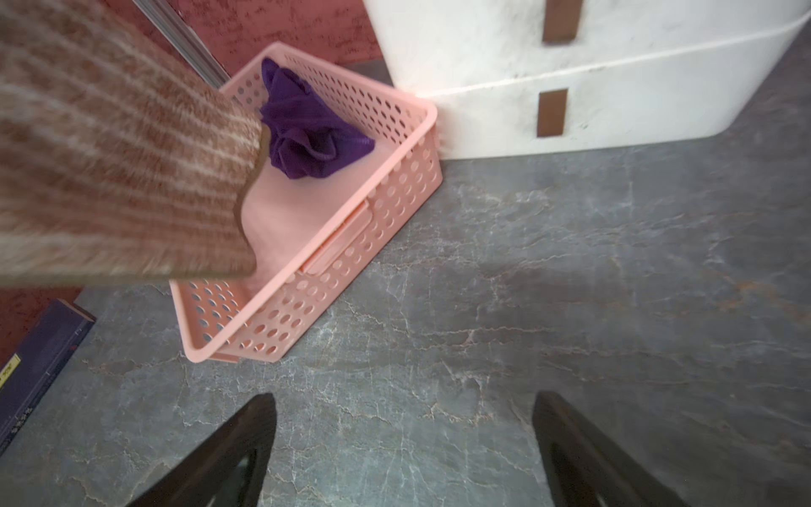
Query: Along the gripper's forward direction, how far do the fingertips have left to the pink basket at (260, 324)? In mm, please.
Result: The pink basket: 116 mm.
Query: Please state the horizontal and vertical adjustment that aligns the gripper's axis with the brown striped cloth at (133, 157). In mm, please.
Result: The gripper should go 162 mm left and 58 mm up.
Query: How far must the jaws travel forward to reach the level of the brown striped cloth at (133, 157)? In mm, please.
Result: The brown striped cloth: 112 mm.
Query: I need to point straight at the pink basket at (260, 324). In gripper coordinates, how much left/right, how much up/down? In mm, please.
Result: The sideways and vertical offset from the gripper's axis to the pink basket at (260, 324) is 114 mm left and 64 mm down.
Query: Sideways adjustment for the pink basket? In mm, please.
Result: 114 mm left or so.
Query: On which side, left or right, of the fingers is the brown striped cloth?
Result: Going by the photo, left.
